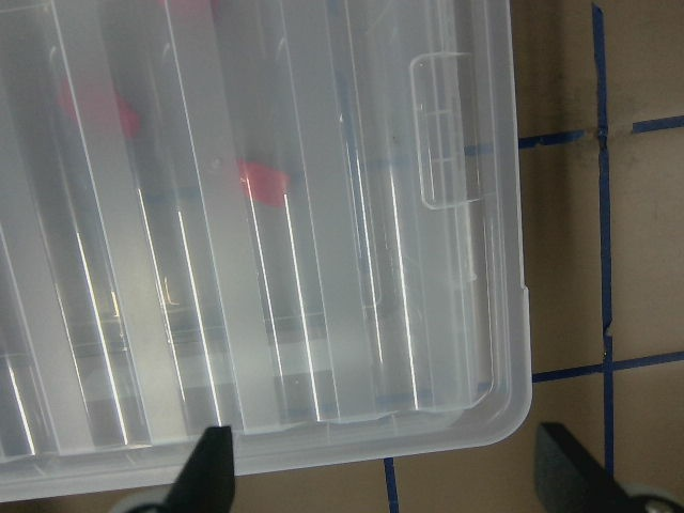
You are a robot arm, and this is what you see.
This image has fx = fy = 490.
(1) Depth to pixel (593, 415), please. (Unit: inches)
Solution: Approximately 20.6 in.
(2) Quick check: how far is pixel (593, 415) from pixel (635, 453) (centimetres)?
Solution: Approximately 7.1 cm.
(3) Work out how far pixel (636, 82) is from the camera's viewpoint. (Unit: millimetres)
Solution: Approximately 453 mm.
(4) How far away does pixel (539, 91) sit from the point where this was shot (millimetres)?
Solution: Approximately 452 mm.
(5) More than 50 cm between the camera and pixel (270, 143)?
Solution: No.
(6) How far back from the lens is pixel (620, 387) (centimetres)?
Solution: Approximately 51.7 cm.
